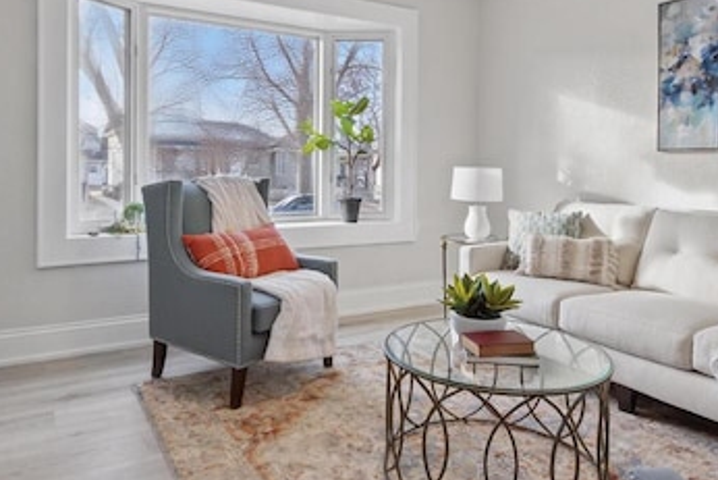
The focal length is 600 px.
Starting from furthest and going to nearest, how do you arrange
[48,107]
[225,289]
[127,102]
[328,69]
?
[328,69] > [127,102] > [48,107] > [225,289]

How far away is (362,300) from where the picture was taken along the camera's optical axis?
14.4 feet

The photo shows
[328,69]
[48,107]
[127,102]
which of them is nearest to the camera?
[48,107]

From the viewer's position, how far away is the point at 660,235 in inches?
126

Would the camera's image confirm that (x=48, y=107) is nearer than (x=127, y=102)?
Yes

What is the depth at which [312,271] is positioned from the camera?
3163 millimetres

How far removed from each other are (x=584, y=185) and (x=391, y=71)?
64.5 inches

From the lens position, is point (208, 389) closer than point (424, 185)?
Yes

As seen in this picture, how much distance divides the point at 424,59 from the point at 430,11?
0.38 meters

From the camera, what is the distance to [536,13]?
13.9 ft

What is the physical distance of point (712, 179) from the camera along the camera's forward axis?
3.30m

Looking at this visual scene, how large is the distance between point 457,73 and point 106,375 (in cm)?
330

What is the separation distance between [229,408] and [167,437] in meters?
0.33

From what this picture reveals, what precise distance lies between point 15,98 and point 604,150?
3.48 metres

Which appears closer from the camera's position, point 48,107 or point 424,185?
point 48,107

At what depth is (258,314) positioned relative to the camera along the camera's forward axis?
8.64 ft

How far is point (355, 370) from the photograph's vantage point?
10.3 feet

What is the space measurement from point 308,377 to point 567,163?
232 centimetres

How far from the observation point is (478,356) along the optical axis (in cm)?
191

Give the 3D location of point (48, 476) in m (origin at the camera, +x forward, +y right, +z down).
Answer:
(2.07, -1.05, 0.79)

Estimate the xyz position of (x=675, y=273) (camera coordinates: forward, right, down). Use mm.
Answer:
(3044, 1562, 150)

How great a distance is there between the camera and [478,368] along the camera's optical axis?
1.89m

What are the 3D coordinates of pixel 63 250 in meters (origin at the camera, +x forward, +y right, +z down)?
(3.22, -1.61, 0.05)
